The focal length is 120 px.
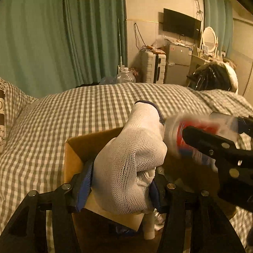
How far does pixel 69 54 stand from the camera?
1.48 metres

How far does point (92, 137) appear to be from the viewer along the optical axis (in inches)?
6.66

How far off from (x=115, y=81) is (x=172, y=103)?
1.19 metres

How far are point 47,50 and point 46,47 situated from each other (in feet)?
0.12

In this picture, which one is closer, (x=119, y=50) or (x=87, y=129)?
(x=87, y=129)

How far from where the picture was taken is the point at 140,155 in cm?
8.8

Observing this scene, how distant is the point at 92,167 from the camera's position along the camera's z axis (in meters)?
0.10

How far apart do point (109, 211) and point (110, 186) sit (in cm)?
2.7

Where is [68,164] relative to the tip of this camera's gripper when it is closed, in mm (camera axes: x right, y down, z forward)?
(-69, 9, 15)

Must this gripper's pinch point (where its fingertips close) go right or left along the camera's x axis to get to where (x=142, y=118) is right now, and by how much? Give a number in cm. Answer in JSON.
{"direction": "right", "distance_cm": 2.6}

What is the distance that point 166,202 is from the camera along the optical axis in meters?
0.07

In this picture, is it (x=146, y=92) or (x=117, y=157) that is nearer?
(x=117, y=157)

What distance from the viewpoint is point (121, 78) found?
1343 millimetres

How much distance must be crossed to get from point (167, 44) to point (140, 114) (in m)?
1.76

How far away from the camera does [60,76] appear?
4.074 ft

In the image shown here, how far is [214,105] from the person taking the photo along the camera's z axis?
15.49 inches

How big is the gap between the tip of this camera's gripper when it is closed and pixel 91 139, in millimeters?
64

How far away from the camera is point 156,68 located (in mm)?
1491

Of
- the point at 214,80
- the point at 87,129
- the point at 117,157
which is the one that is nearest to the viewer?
the point at 117,157

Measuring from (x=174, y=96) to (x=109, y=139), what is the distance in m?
0.33

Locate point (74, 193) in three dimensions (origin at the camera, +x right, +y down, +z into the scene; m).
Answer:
(-0.034, 0.045, 0.067)

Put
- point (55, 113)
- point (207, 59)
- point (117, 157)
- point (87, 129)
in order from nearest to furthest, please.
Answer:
point (117, 157)
point (87, 129)
point (55, 113)
point (207, 59)

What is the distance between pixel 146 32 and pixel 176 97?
173.1 cm

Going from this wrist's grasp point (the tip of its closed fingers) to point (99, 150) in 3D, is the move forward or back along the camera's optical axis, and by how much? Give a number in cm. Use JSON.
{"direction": "forward", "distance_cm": 6.4}

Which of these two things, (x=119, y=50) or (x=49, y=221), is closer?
(x=49, y=221)

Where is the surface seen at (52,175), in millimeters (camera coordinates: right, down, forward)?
(-162, 108, 211)

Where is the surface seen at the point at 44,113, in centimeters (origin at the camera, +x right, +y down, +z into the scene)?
(-29.8, -5.3, 36.4)
